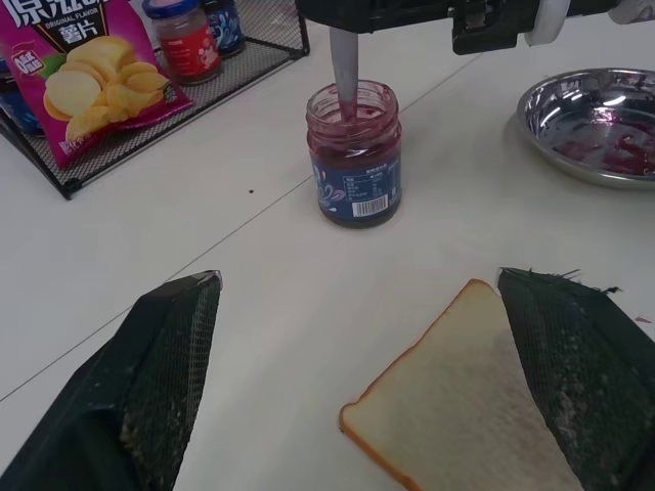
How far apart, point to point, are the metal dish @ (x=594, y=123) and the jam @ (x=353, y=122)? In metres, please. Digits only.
0.208

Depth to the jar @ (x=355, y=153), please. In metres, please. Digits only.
0.227

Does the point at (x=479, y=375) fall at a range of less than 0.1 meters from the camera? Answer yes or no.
No

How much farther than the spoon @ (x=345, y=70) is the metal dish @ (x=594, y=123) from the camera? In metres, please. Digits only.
0.080

